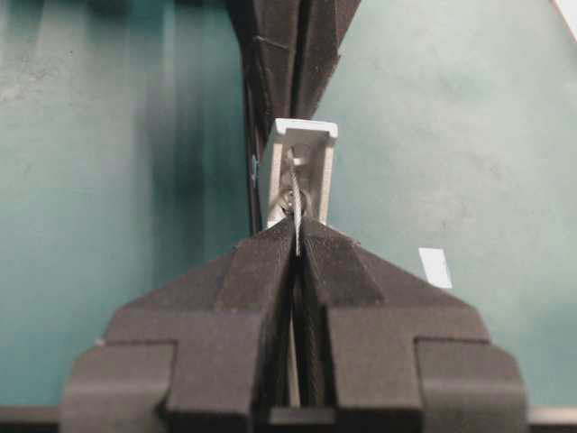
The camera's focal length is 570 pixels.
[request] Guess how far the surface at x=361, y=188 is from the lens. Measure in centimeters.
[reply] 24.3 centimetres
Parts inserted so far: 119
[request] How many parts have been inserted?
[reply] 119 parts
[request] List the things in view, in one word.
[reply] Gripper
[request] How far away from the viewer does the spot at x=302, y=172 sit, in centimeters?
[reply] 18.4 centimetres
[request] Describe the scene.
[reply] A dark gripper reaches in from the bottom of the view, with a thin, pale, pointed piece at its tip. Just beyond it is a small white, channel-shaped part with round holes, in front of a dark upright structure. The background is a blurry, pale green surface with a small white patch on the right.
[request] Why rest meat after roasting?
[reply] Resting lets the juices settle back through the meat, so it stays moist when you slice it.
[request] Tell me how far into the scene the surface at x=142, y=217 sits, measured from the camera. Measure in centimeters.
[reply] 20.9 centimetres
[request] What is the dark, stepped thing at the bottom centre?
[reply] Gripper fingers
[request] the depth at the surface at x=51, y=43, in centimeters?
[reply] 24.6 centimetres
